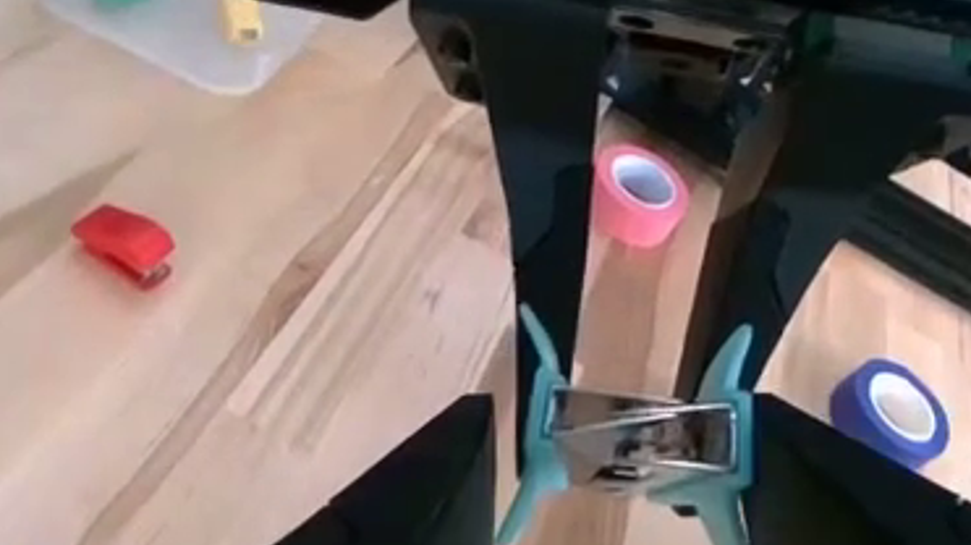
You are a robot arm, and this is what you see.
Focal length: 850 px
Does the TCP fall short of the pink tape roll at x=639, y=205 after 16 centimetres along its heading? Yes
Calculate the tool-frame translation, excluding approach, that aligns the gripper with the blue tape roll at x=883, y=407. Right: 17.2 centimetres, then down: 17.1 centimetres
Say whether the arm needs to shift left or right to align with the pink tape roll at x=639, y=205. Right
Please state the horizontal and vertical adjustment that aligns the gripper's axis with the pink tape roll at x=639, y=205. Right: 3.9 centimetres, then down: 7.2 centimetres
